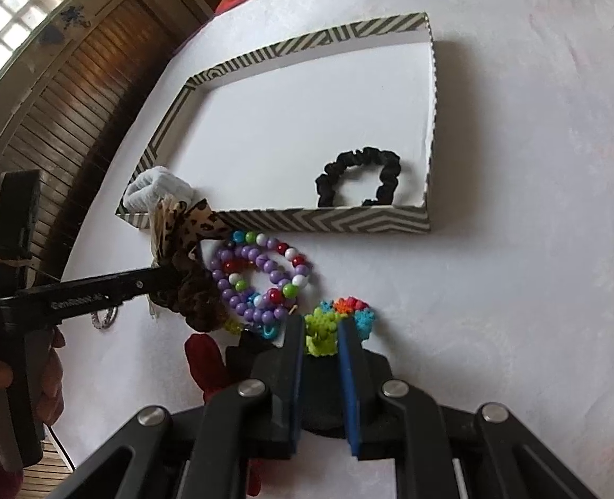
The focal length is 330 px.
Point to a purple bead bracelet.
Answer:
(256, 282)

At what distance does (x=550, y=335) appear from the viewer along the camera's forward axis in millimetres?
140

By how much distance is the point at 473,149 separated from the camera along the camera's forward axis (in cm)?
20.4

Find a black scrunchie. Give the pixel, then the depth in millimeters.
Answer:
[358,177], 237 millimeters

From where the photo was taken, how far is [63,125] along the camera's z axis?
468 mm

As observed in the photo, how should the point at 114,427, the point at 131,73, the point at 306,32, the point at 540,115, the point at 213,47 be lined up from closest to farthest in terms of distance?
the point at 540,115 → the point at 114,427 → the point at 306,32 → the point at 213,47 → the point at 131,73

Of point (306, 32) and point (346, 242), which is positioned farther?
point (306, 32)

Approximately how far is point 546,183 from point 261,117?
0.28 meters

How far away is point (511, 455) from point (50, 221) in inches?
27.76

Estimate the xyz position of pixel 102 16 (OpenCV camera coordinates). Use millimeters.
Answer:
(-443, -492, 452)

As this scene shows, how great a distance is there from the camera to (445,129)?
0.724 ft

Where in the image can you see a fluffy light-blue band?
(153, 191)

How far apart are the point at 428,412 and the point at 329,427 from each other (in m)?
0.09

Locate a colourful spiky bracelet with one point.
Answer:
(325, 328)

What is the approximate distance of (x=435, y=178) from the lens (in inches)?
8.25

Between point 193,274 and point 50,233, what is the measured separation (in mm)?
485

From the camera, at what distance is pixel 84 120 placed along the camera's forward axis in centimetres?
50.7

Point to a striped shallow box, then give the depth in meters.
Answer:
(277, 219), 0.226 meters

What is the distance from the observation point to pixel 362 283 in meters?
0.20

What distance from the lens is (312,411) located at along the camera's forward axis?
0.14 meters

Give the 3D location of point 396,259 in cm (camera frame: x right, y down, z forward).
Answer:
(5.7, 0.6, 20.1)

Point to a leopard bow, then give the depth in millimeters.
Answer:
(187, 251), 250 millimeters

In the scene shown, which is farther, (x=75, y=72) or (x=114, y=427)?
(x=75, y=72)
